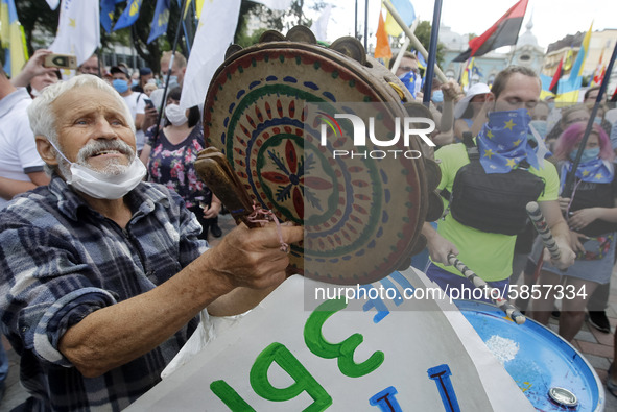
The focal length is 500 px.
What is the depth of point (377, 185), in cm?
72.5
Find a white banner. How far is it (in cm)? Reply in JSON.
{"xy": [343, 357], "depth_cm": 89.6}
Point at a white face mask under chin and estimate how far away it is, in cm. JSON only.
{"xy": [103, 179], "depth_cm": 105.0}
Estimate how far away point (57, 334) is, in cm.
85.0
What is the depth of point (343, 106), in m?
0.702
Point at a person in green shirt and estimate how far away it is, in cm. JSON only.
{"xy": [499, 199], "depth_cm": 187.3}
